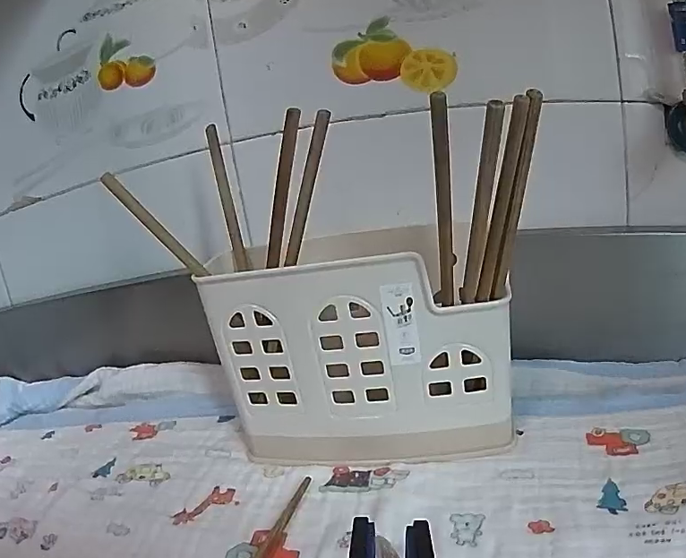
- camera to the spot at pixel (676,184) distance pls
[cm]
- 40.1 centimetres.
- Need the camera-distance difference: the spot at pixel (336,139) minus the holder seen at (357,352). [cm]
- 12.6 centimetres.
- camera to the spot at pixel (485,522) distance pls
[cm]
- 27.7 centimetres.
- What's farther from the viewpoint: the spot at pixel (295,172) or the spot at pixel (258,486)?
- The spot at pixel (295,172).
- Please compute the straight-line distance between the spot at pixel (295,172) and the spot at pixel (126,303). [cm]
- 20.7 centimetres.
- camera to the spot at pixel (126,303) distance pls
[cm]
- 51.2 centimetres.
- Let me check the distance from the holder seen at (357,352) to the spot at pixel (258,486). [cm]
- 11.6 centimetres.
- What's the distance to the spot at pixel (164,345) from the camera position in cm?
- 51.7 centimetres.
